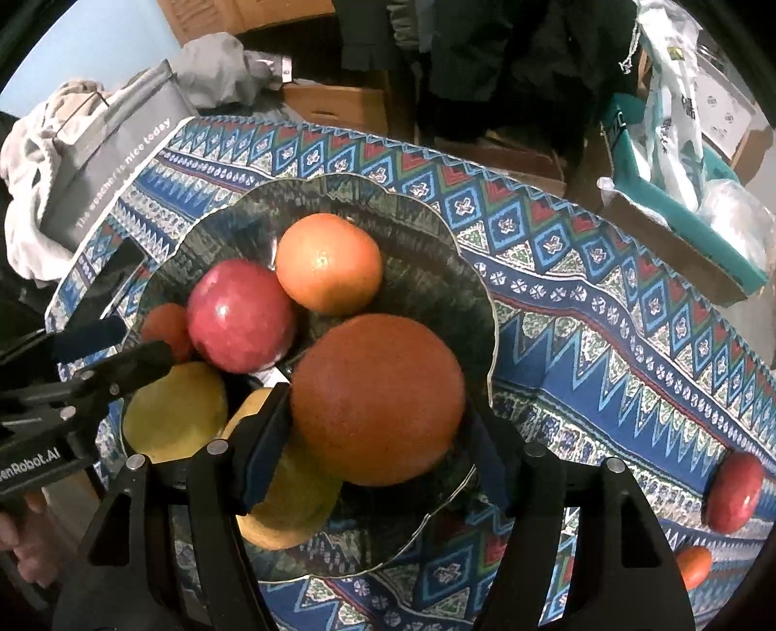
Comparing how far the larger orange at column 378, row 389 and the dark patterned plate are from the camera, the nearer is the larger orange.
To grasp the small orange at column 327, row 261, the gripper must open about 6.3 centimetres.
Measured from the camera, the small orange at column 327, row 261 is 15.4 centimetres away.
